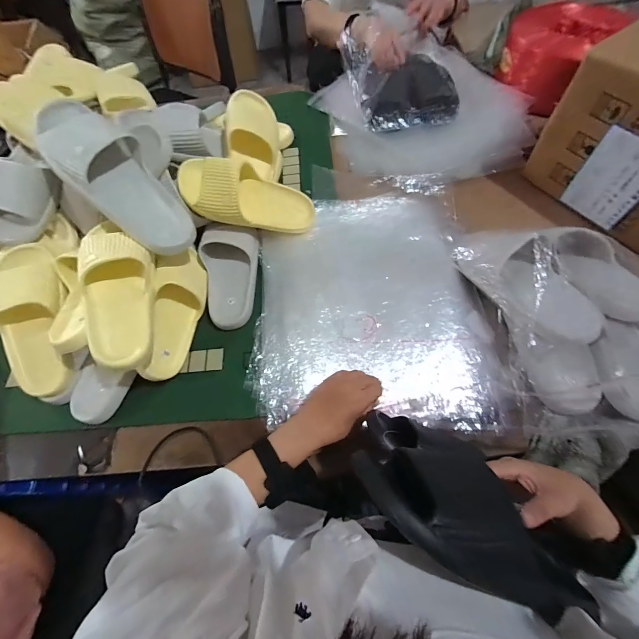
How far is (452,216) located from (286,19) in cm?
174.4

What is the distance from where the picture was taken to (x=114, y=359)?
45.2 centimetres

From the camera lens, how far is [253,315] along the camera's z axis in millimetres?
578

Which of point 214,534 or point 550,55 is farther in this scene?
point 550,55

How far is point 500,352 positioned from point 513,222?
0.326 m

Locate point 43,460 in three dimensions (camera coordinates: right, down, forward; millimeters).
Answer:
(-441, 226, 520)

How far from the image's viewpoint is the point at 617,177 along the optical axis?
54.4 centimetres

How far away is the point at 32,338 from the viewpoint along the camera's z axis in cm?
52.5

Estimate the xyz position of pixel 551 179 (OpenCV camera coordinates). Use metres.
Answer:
(0.454, -0.273, 0.635)

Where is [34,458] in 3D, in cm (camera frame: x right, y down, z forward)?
(-45.8, 22.3, 52.2)

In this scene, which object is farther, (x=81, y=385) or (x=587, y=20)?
(x=587, y=20)

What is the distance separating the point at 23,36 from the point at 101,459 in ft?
7.493

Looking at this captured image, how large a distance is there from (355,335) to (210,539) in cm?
33.7

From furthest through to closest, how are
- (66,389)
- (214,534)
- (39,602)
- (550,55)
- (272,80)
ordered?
1. (272,80)
2. (550,55)
3. (66,389)
4. (39,602)
5. (214,534)

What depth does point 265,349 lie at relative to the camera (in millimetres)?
544

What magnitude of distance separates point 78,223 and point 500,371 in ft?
2.447

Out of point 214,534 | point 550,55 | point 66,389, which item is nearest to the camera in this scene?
point 214,534

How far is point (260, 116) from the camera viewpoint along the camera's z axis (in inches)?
24.41

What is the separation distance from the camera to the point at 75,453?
0.523 m

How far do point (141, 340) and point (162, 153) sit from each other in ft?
1.022

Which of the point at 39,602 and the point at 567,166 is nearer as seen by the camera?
the point at 39,602

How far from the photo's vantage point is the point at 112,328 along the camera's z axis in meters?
0.467

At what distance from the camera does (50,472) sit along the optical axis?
0.511m
